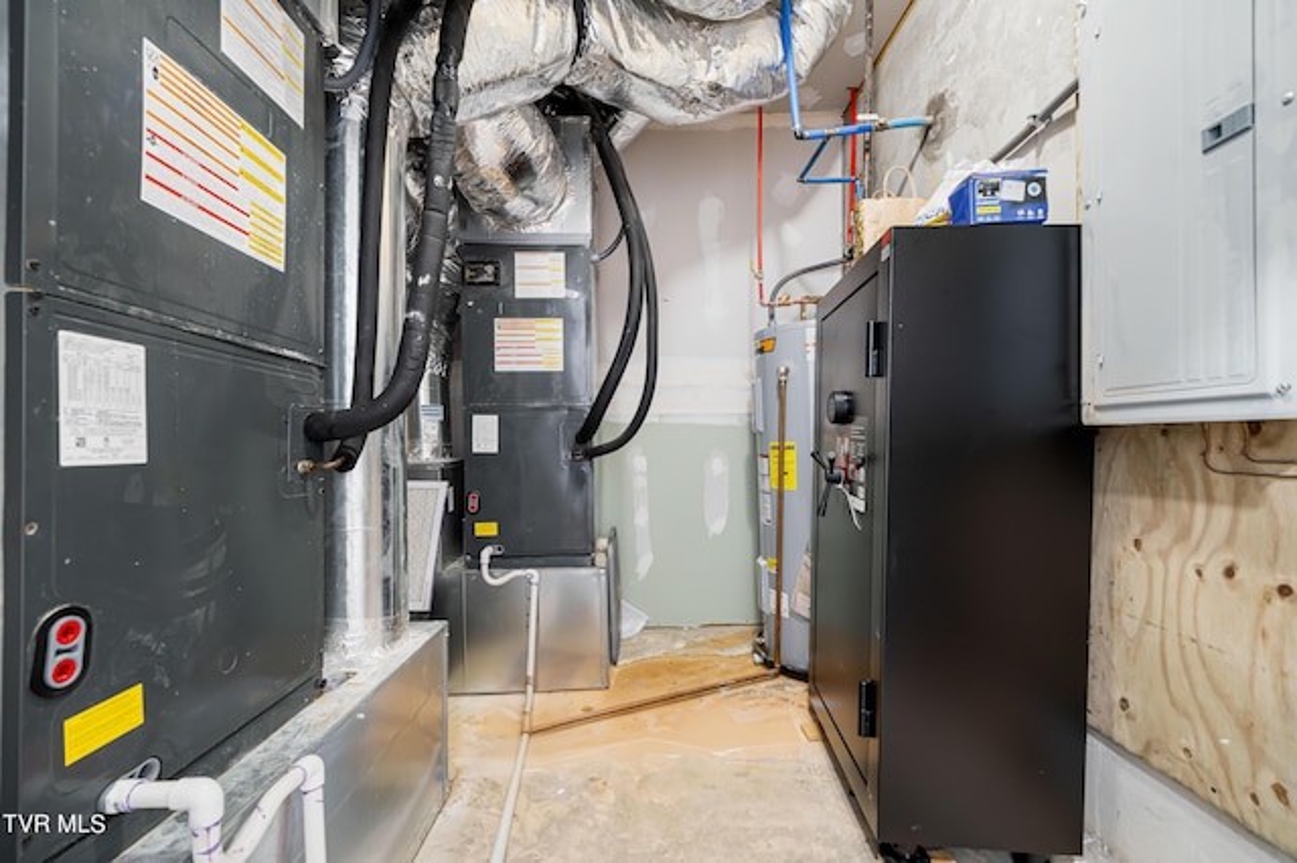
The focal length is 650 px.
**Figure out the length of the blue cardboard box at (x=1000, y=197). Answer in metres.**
Roughly 0.22 m.

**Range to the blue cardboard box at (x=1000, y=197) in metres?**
About 1.52 m from the camera.

